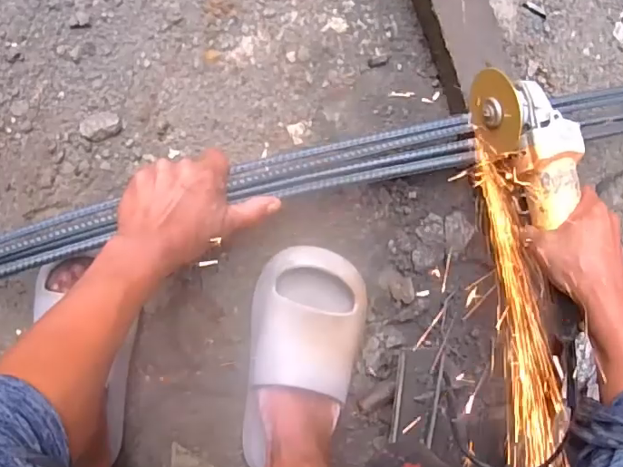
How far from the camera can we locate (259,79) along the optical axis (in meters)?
0.575

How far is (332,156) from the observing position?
1.856 ft

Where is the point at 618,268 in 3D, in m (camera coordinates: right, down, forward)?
(0.282, 0.029, 0.456)

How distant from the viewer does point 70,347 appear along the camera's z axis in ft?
1.066

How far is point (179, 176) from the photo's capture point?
47.1 centimetres

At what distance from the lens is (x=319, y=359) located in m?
0.575

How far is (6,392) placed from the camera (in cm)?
27.6

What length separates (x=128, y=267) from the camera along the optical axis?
0.425m

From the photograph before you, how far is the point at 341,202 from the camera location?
0.601 m

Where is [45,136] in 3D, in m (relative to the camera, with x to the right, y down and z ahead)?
(-0.286, -0.109, 0.548)

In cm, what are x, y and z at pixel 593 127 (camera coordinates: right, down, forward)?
(37.2, -14.5, 66.3)

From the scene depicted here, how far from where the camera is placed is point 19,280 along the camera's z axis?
22.30 inches

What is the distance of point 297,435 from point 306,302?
5.47 inches

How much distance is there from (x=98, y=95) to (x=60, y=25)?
9.6cm
